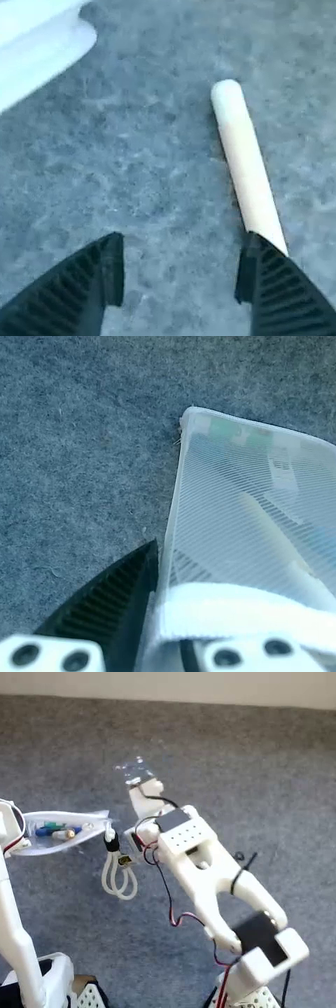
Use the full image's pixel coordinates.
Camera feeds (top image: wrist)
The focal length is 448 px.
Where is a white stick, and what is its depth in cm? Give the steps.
Position in the image: (245, 163)
Edge pixels: (231, 174), (264, 165)
Size in the image = sqrt((264 - 231)^2 + (174 - 165)^2) = 34 px
Physical size: about 1.2 cm
Depth = focal length * physical size / size in the image = 448 * 1.2 / 34 = 15.8 cm
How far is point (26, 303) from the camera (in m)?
0.097
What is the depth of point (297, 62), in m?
0.169
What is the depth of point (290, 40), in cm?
16.9
